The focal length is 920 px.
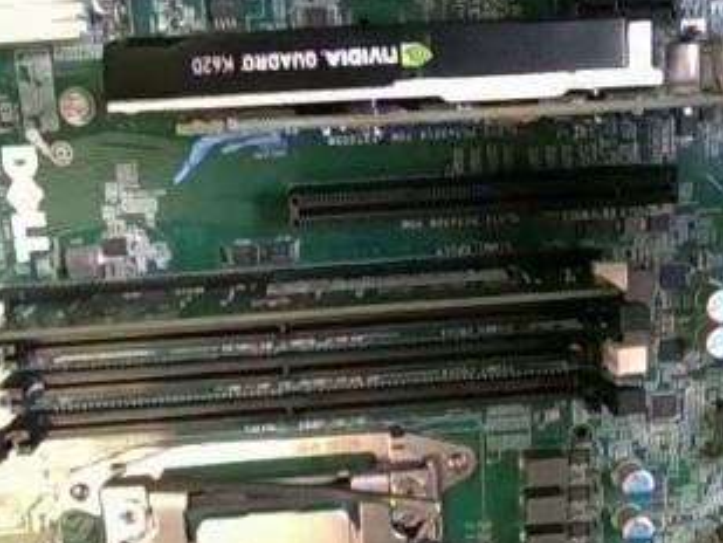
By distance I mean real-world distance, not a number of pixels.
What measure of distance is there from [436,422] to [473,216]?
0.053m

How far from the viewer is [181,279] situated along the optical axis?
0.714 ft

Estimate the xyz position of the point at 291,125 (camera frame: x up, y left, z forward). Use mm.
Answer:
(22, 11, 143)

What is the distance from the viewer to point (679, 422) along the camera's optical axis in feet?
0.764

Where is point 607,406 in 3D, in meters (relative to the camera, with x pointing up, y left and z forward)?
(-0.032, -0.058, 0.215)

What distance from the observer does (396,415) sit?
0.752ft

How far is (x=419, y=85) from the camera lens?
0.144 meters

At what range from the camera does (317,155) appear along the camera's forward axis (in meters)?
0.216

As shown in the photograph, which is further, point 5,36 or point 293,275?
point 293,275

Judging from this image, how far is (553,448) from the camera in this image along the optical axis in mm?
232

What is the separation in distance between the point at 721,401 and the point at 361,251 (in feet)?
0.329

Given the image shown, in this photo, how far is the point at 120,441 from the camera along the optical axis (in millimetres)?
227

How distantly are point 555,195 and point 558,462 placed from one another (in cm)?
6.7

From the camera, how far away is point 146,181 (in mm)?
215

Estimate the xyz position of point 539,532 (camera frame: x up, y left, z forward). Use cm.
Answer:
(-6.7, -4.5, 23.1)

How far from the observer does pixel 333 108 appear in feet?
0.481

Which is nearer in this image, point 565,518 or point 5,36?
point 5,36

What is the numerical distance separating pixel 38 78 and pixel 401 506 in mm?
133

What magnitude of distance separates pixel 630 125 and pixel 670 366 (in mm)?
61

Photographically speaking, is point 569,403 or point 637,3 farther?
point 569,403

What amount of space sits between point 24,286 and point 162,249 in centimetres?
3.3
